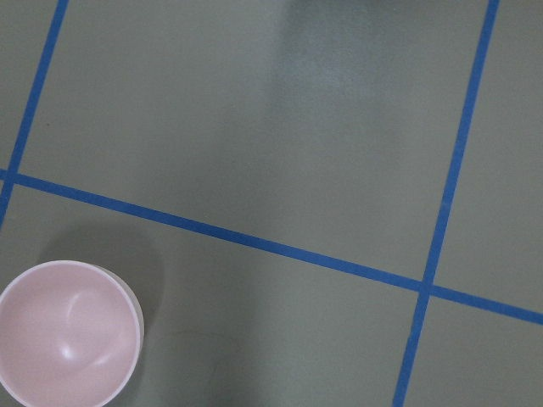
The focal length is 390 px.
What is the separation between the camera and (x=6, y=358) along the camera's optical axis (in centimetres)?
32.1

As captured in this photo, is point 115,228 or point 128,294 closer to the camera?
point 128,294

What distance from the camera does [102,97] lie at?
37.3 cm

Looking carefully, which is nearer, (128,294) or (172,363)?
(128,294)

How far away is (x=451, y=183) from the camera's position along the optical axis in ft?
1.204

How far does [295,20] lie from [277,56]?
39 mm

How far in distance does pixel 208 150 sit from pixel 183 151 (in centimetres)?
2.3

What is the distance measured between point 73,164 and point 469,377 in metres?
0.420

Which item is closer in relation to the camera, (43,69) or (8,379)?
(8,379)

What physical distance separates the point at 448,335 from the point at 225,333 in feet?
0.678

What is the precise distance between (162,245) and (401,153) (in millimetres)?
241

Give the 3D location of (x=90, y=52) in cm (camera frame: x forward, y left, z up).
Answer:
(37.5, 17.4, 14.4)

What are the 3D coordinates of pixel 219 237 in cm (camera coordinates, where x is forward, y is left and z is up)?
(36.6, 4.9, -3.3)

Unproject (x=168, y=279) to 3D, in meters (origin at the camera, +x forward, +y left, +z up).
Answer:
(0.365, 0.096, -0.072)

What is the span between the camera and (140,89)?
373mm

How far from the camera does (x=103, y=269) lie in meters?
0.330

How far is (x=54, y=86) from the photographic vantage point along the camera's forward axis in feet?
1.225

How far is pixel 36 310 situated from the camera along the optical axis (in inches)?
13.57

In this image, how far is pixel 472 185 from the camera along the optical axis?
1.203 feet

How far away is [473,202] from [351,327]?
16.3 cm

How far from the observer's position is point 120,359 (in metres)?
0.351
